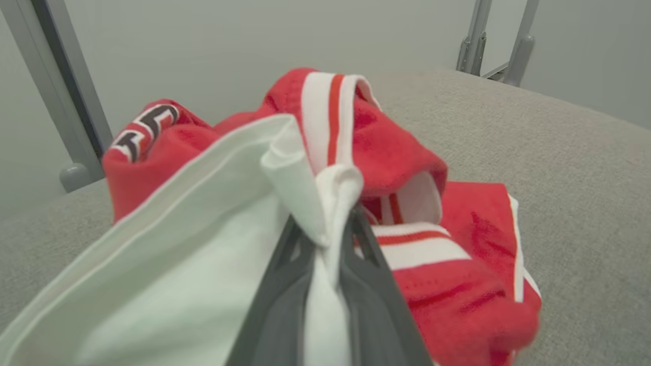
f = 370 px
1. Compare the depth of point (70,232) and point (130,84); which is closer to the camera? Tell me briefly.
Point (70,232), it seems.
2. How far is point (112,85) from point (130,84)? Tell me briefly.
Somewhere around 2.4 cm.
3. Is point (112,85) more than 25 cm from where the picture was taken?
Yes.
